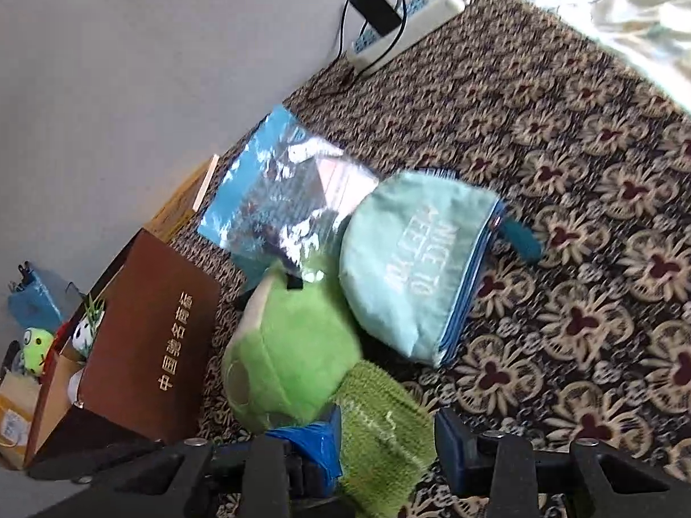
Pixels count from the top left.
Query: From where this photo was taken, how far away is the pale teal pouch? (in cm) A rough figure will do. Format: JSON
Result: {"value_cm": 23}
